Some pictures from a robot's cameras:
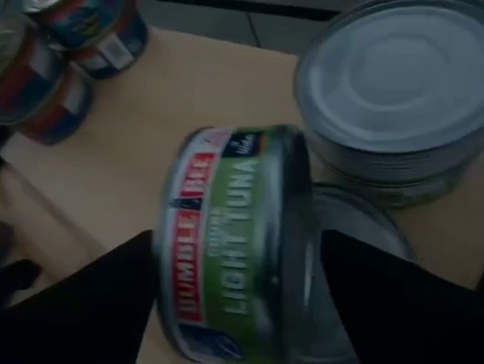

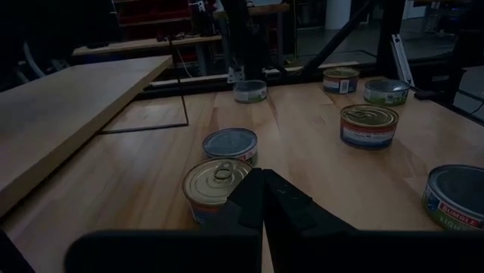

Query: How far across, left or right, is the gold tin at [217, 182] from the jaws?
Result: About 41 mm to the left, I think.
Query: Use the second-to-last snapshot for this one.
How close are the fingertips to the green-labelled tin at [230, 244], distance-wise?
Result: 26 mm.
